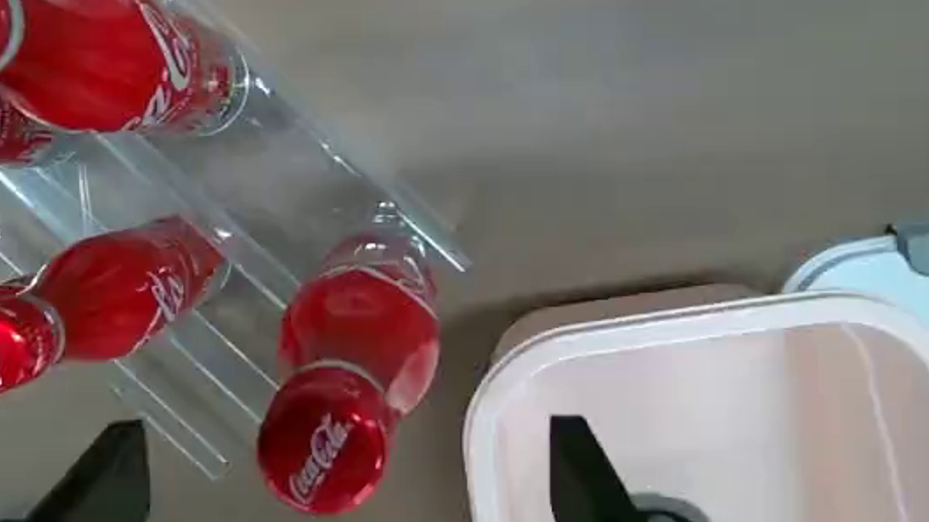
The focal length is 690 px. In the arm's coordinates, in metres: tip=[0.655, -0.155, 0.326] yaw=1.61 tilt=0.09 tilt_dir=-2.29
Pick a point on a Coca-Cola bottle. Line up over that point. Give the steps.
Coca-Cola bottle: pixel (349, 374)
Spot straight below the gripper: (354, 422)
Error right in the image ≈ -0.001 m
Error up in the image ≈ 0.011 m
Image right, in the arm's axes = (cos(yaw), sin(yaw)) = (cos(1.61), sin(1.61)) = (-0.039, 0.999)
Image up, in the arm's axes = (-sin(yaw), cos(yaw)) = (-0.999, -0.039)
Move = error right · image right + error up · image up = -0.001 · (-0.039, 0.999) + 0.011 · (-0.999, -0.039) = (-0.011, -0.001) m
Target = tip + move = (0.655, -0.155) + (-0.011, -0.001) = (0.644, -0.156) m
Length of the move = √((-0.011)² + (-0.001)²) = 0.011 m
Lined up before the move (within 0.02 m)? 0.011 < 0.02, so yes
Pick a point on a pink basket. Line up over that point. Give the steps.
Pink basket: pixel (707, 464)
Spot straight below the gripper: (354, 422)
Error right in the image ≈ 0.203 m
Error up in the image ≈ -0.156 m
Image right, in the arm's axes = (cos(yaw), sin(yaw)) = (cos(1.61), sin(1.61)) = (-0.039, 0.999)
Image up, in the arm's axes = (-sin(yaw), cos(yaw)) = (-0.999, -0.039)
Move = error right · image right + error up · image up = 0.203 · (-0.039, 0.999) + (-0.156) · (-0.999, -0.039) = (0.148, 0.209) m
Target = tip + move = (0.655, -0.155) + (0.148, 0.209) = (0.803, 0.054) m
Length of the move = √(0.148² + 0.209²) = 0.256 m
Lined up before the move (within 0.02 m)? 0.256 ≥ 0.02, so no
